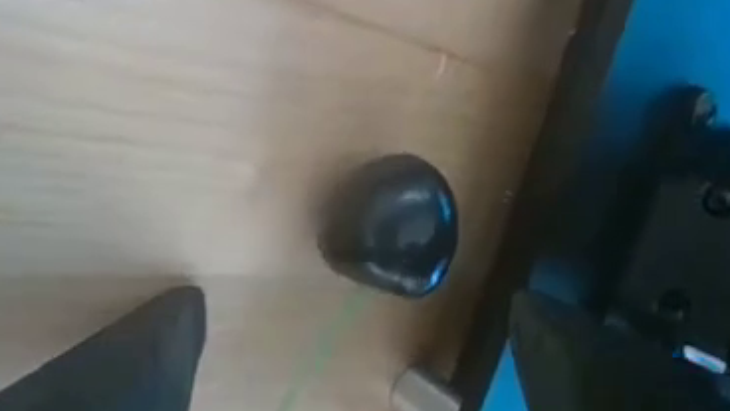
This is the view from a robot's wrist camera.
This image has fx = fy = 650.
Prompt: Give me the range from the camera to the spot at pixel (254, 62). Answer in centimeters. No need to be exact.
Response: 10 centimeters

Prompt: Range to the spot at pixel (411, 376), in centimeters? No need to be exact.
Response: 15 centimeters

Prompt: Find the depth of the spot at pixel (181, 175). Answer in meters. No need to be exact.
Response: 0.09 meters

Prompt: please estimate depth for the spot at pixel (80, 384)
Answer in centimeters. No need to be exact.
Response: 7 centimeters

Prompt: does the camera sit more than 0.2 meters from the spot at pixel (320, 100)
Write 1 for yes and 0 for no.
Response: 0

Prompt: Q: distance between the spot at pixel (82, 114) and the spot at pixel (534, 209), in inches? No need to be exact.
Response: 4 inches

